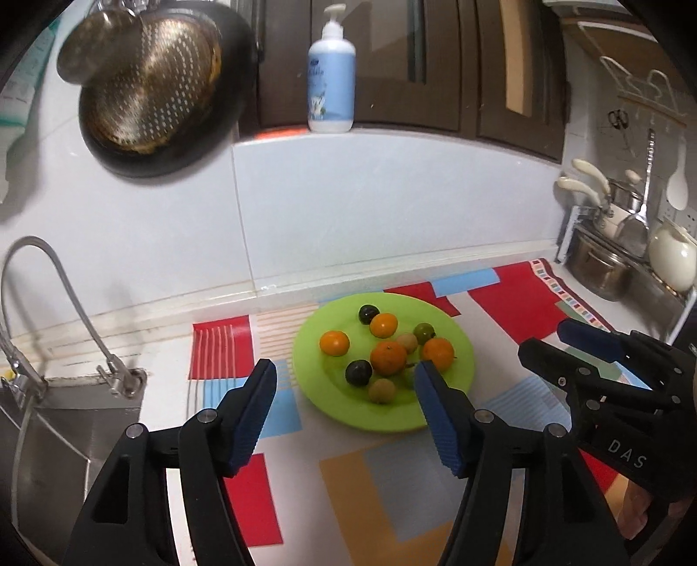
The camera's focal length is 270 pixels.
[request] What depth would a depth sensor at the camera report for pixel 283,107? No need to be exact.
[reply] 292 millimetres, roughly.
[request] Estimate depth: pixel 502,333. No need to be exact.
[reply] 348 millimetres.
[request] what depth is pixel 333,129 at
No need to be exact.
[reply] I'd estimate 285 millimetres.
